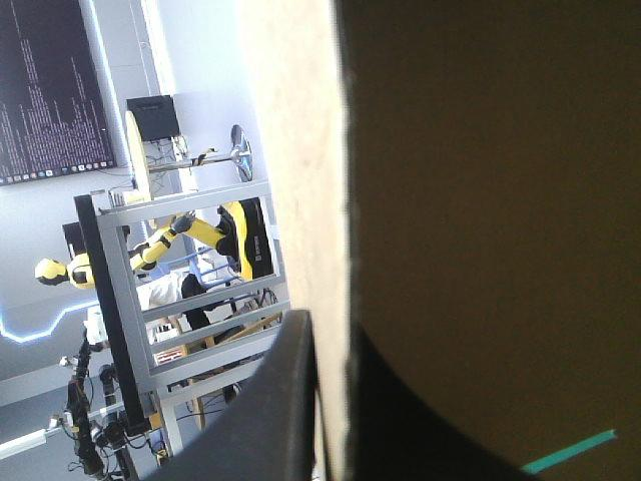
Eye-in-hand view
farther from camera: point (123,351) or point (507,39)?
1: point (123,351)
2: point (507,39)
Answer: 1: point (123,351)
farther from camera: point (84,142) or point (87,211)?
1: point (87,211)
2: point (84,142)
Answer: 2: point (84,142)
Find the depth of point (37,422).
1: 0.40 metres
2: 1.74 metres
3: 0.83 metres
4: 3.64 metres
Answer: 4: 3.64 metres
How much distance separates the camera from point (114,130)?
1: 10.34 metres
2: 3.74 metres
3: 17.18 metres
4: 6.22 metres
Answer: 2: 3.74 metres
Distance of point (46,364) from the lens?
1: 3.87 metres
2: 21.14 metres
3: 12.00 metres
4: 6.81 metres
Answer: 1: 3.87 metres
